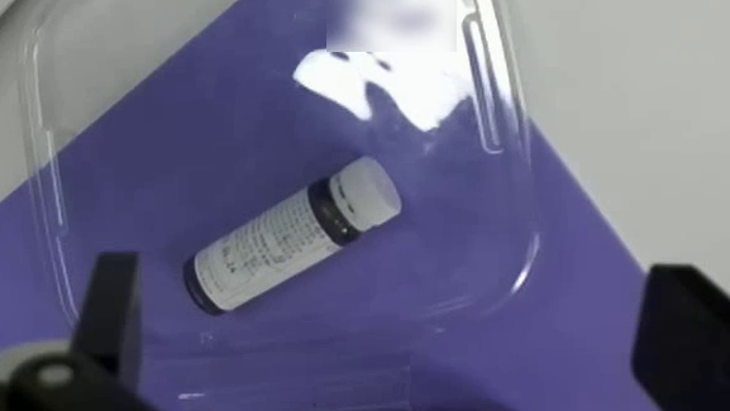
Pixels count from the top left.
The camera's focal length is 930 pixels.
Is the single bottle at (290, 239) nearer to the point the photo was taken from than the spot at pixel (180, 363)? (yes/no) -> Yes.
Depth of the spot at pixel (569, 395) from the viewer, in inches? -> 13.0 inches.
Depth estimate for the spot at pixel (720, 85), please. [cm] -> 29.4 centimetres.
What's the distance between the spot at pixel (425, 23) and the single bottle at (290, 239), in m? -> 0.083 metres.
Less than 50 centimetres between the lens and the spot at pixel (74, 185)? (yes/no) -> Yes.
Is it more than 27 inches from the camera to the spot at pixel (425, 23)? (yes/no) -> No.
